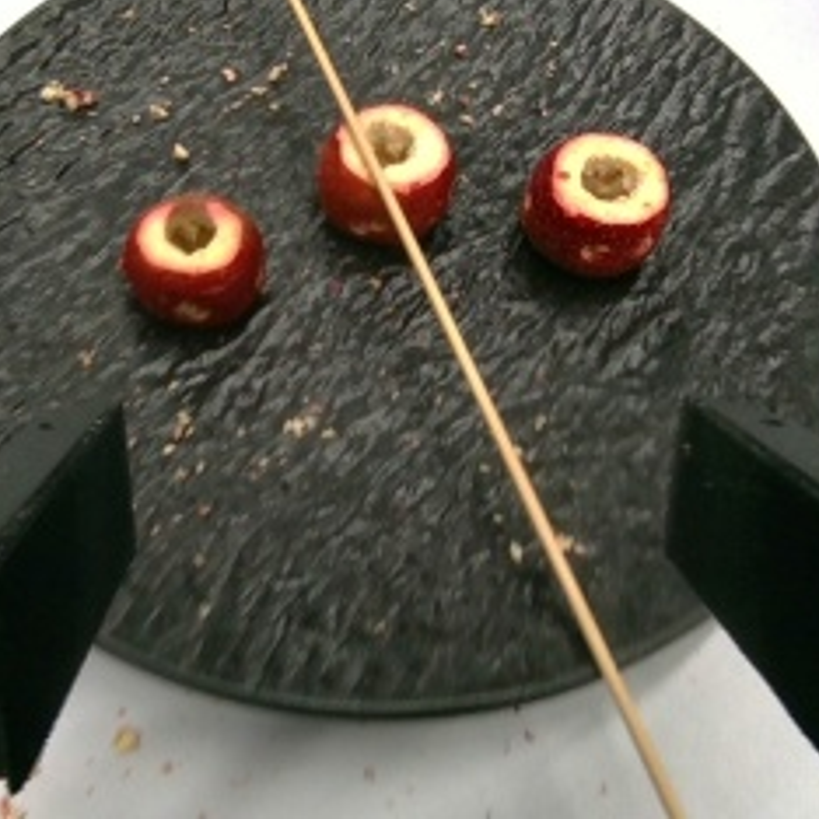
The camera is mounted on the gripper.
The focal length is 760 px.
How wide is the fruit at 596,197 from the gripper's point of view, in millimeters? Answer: roughly 29 mm
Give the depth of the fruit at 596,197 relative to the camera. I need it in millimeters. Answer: roughly 166 mm
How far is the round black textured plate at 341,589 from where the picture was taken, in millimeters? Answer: roughly 135 mm
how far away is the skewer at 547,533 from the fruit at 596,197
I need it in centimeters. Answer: roughly 7.7 cm
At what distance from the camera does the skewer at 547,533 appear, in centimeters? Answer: roughly 13.6 cm
